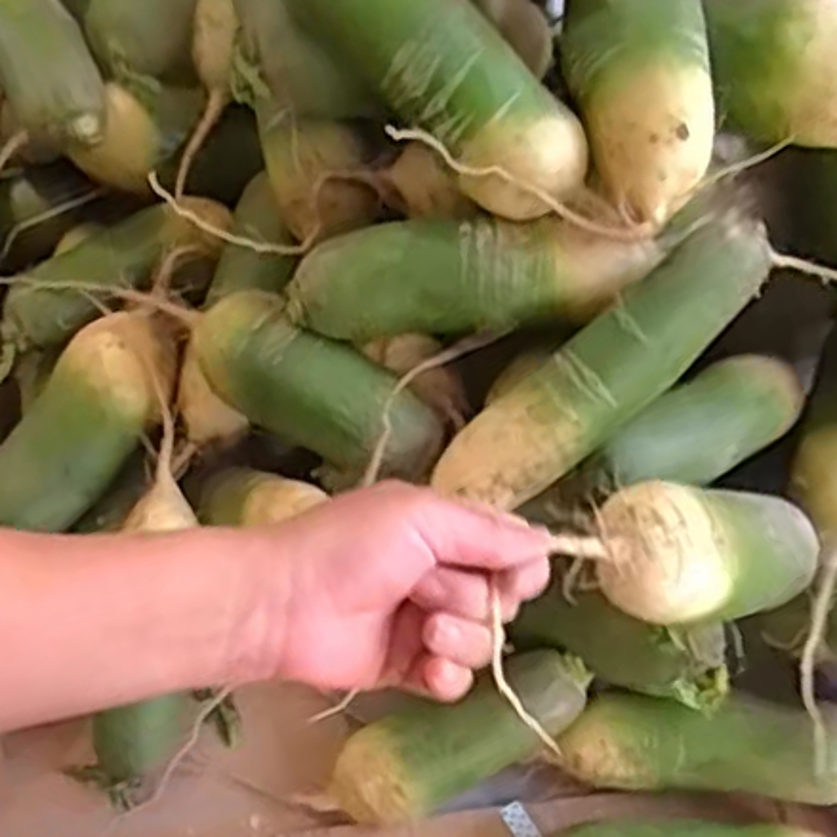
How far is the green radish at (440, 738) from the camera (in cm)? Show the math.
Edge pixels: (324, 807), (583, 664)
Real span ≈ 15.6 cm
Span in the image = sqrt((583 - 324)^2 + (807 - 664)^2) = 296 px
Focal length ≈ 1090 px
Depth = focal length * real span / span in the image = 1090 * 15.6 / 296 = 57.4 cm
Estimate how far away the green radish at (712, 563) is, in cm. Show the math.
Edge pixels: (576, 549), (813, 580)
Real span ≈ 10.8 cm
Span in the image = sqrt((813 - 576)^2 + (580 - 549)^2) = 239 px
Depth = focal length * real span / span in the image = 1090 * 10.8 / 239 = 49.3 cm
